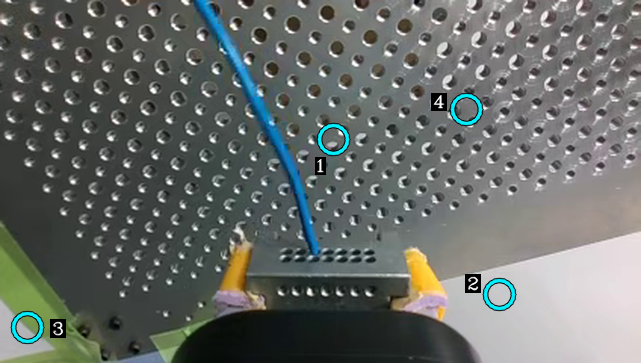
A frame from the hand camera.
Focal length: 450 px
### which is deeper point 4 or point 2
Point 2.

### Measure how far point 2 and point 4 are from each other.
167 mm.

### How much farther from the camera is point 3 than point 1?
78 mm.

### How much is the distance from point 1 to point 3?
297 mm.

